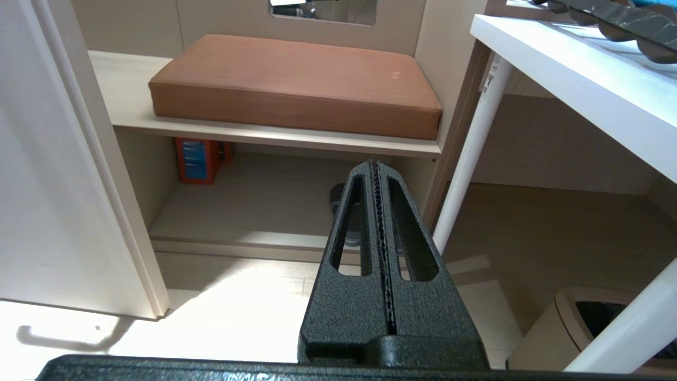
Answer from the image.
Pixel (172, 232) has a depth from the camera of 1.01 m.
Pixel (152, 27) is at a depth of 1.09 m.
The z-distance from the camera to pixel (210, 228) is 1.04 m.
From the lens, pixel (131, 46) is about 1.12 m away.
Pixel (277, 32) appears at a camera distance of 1.11 m.
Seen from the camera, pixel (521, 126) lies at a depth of 1.36 m.
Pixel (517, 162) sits 1.47 m from the camera.
